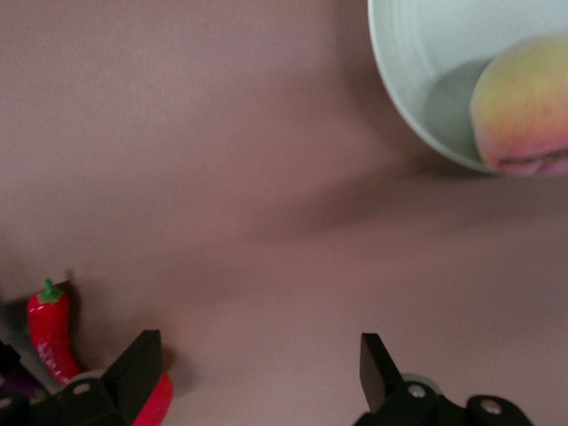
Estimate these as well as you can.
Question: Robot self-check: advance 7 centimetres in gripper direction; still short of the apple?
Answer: yes

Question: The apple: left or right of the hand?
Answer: left

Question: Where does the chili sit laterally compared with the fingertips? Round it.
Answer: 22 centimetres left

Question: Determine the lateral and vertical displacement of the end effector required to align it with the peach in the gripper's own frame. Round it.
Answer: 15 centimetres right; 12 centimetres up

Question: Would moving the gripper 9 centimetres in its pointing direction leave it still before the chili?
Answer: yes

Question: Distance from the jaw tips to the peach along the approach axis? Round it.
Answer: approximately 4 centimetres

